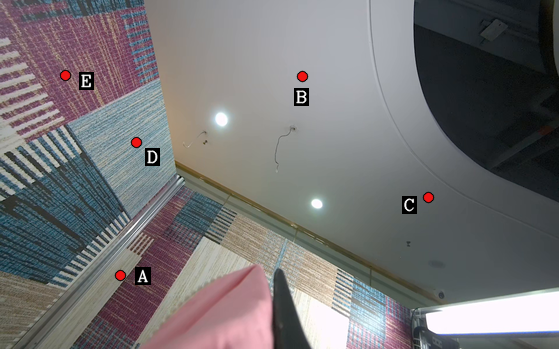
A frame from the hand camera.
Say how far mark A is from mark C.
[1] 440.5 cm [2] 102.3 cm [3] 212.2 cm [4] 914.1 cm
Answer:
[3] 212.2 cm
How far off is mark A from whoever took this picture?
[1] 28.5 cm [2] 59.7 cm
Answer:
[2] 59.7 cm
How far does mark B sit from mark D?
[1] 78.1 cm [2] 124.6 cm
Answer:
[2] 124.6 cm
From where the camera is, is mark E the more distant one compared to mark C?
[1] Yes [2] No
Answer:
[2] No
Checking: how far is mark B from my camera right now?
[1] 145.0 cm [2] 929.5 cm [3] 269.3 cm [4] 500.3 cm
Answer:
[1] 145.0 cm
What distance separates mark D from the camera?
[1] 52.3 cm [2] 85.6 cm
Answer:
[1] 52.3 cm
